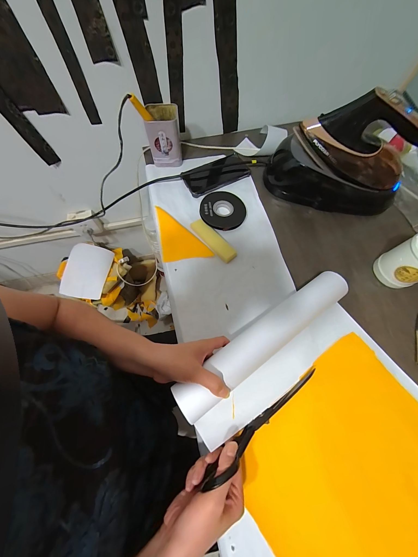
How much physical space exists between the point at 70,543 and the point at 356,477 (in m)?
0.378

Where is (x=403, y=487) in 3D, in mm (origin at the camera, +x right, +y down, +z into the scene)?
(291, 313, 318)

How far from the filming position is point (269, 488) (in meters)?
0.320

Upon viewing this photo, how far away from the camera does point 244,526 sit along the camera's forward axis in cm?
30.5

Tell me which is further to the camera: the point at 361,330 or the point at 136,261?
the point at 136,261

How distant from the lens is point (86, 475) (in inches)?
8.45

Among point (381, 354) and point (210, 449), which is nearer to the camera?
point (210, 449)

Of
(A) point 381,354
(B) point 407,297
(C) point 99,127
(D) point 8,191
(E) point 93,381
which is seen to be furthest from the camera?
(D) point 8,191

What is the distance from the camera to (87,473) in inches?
8.53

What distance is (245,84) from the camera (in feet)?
1.751

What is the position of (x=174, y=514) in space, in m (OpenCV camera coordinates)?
(-0.043, 0.292, 0.262)

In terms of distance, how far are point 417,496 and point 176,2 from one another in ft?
2.971

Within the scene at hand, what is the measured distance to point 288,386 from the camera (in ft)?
1.160

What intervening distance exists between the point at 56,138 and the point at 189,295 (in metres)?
0.534

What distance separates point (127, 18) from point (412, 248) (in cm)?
66.1

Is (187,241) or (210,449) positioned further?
(187,241)

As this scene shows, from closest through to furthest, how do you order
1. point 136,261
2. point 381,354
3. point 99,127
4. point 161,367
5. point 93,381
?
point 93,381, point 161,367, point 381,354, point 99,127, point 136,261

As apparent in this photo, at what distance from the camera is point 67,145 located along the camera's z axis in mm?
559

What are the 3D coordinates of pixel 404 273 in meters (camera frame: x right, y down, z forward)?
(0.366, -0.009, 0.397)

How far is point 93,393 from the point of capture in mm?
254

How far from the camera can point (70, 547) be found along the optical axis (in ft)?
0.591

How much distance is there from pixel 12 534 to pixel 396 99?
686 mm

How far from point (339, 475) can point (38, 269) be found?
1.208 m
